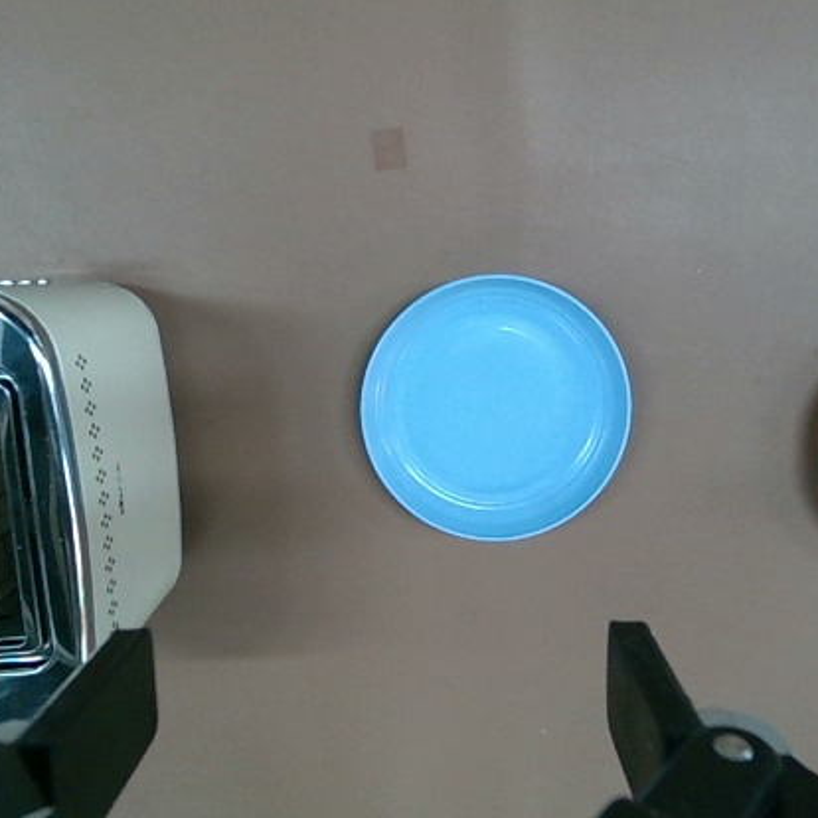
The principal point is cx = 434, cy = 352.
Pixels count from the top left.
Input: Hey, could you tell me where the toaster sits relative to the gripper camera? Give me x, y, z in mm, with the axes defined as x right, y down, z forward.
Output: (-212, 22, 395)
